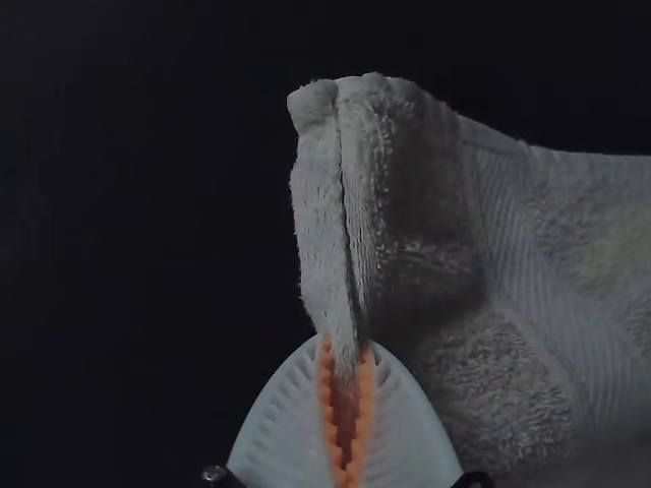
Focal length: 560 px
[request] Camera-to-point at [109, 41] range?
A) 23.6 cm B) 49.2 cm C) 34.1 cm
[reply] A)
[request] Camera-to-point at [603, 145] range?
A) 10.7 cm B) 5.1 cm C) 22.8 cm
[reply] C)
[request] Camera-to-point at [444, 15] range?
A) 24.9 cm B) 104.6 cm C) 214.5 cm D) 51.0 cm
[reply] A)
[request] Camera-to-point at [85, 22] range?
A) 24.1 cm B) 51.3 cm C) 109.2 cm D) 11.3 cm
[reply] A)
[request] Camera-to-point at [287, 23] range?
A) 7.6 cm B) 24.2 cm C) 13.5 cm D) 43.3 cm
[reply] B)
